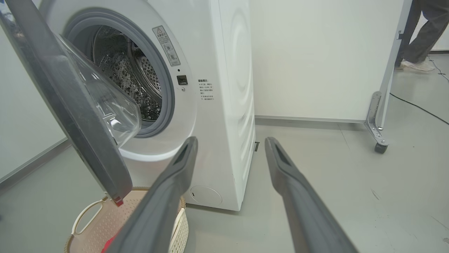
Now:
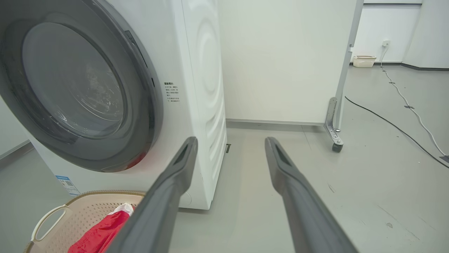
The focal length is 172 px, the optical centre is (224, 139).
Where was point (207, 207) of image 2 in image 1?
[238, 208]
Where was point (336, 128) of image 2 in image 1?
[379, 126]
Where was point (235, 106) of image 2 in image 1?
[264, 103]
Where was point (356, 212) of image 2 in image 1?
[405, 223]
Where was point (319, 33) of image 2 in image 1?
[363, 19]
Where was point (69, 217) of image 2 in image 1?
[106, 212]
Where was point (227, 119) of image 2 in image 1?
[256, 116]
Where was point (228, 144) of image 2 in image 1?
[256, 142]
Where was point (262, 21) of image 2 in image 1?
[297, 10]
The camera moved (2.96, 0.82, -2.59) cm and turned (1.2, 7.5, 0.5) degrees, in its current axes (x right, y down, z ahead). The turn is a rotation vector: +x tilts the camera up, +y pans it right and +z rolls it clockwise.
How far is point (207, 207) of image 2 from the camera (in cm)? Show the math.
In image 1: (238, 208)
Lens distortion: small
With the camera's turn undone = (238, 208) rotated by (-1.2, -7.5, -0.5) degrees = (216, 212)
Shift in x = 216 - 207 = 9 px, too small to triangulate
Depth ≈ 60.0 cm
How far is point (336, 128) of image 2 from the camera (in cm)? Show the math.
In image 1: (379, 126)
Lens distortion: too large to triangulate
Depth ≈ 99.0 cm
